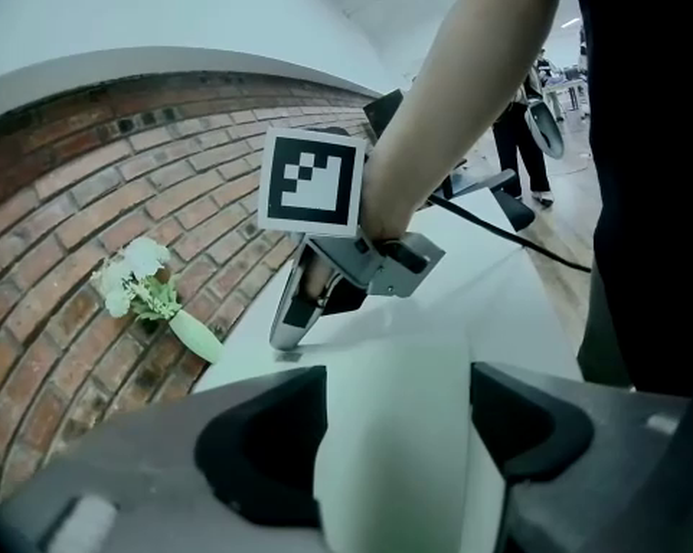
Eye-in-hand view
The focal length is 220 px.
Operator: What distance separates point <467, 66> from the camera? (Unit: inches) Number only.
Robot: 3.5
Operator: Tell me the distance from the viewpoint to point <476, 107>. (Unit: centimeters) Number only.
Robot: 10.3
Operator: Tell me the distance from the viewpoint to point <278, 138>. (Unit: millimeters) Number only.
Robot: 119
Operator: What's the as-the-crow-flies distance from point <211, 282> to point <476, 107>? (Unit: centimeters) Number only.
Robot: 59.2
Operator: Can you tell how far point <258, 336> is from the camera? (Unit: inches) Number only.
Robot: 16.9
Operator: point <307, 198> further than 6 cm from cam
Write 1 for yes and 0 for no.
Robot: 1
